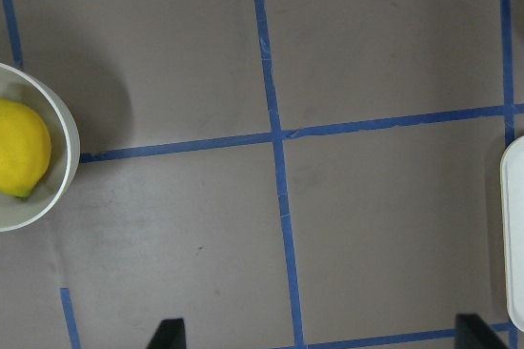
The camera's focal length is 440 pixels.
How far forward must the end effector still travel before its fingertips draw even with the bowl seen at (2, 212)?
25.6 centimetres
Does aligning the hand with the bowl seen at (2, 212) involve moving right?
No
